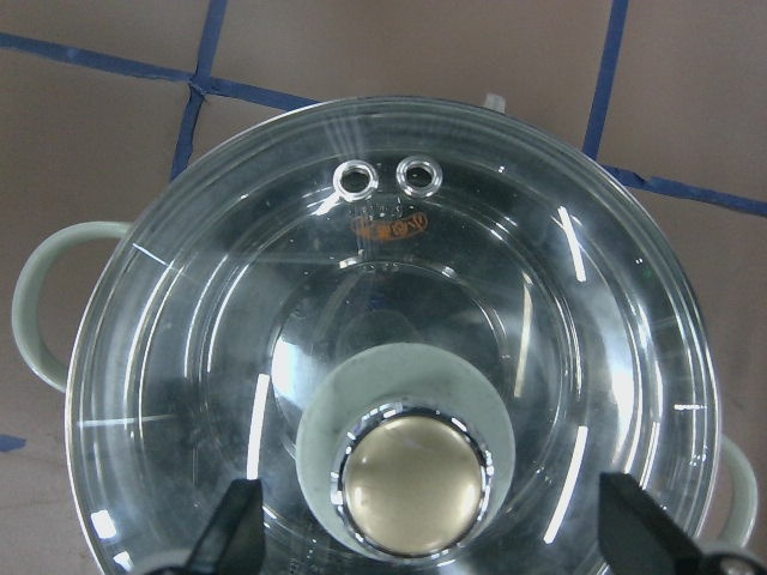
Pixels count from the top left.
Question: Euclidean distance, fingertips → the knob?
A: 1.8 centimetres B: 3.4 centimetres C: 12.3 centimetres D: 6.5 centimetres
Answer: A

